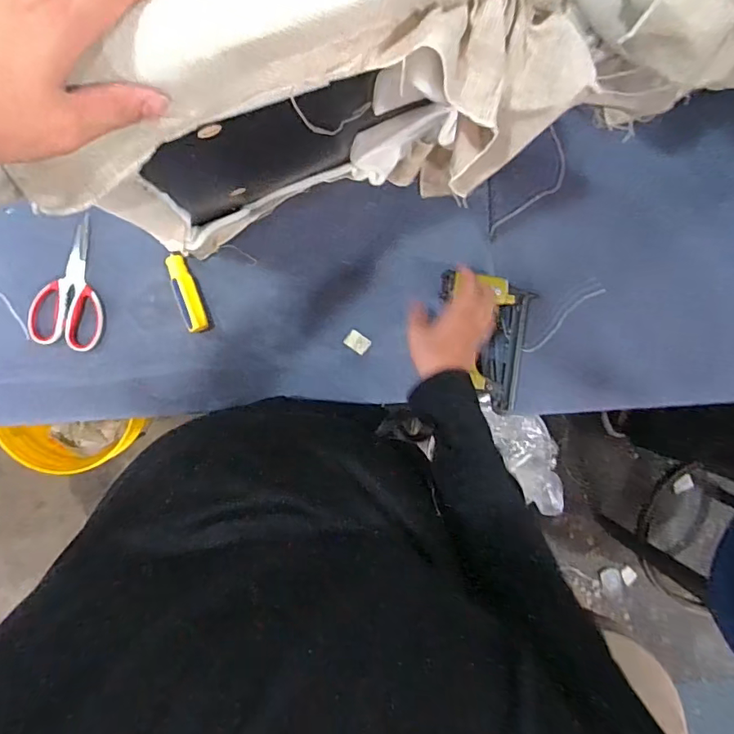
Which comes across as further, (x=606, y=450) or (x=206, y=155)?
(x=606, y=450)

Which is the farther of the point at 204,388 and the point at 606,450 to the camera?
the point at 606,450

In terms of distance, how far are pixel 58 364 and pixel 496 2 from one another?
699 millimetres

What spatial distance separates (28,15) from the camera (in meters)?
0.218

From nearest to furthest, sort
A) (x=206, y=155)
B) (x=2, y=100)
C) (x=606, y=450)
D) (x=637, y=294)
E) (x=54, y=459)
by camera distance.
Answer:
(x=2, y=100) < (x=206, y=155) < (x=637, y=294) < (x=54, y=459) < (x=606, y=450)

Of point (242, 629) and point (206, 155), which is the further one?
point (206, 155)

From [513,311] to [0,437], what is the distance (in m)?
1.092

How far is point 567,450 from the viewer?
5.257 feet

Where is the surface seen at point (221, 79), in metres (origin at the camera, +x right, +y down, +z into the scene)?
(-0.091, -0.180, 0.302)

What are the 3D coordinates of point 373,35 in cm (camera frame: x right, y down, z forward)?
(0.4, -22.6, 33.0)

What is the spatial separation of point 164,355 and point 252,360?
0.422 ft

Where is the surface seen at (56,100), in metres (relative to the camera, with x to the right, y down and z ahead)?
(-0.152, -0.131, 0.236)

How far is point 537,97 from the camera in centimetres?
42.1

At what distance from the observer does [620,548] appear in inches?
58.48

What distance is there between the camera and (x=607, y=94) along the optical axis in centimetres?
71.7

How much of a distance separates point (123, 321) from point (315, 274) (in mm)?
286

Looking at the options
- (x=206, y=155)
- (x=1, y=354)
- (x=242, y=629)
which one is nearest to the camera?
(x=242, y=629)

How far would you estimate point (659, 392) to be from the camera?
852 mm

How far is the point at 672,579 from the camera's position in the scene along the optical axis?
1369 mm

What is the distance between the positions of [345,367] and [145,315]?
0.300 m

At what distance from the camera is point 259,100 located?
13.40 inches

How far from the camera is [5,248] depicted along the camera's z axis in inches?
27.53

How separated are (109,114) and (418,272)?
0.524 metres
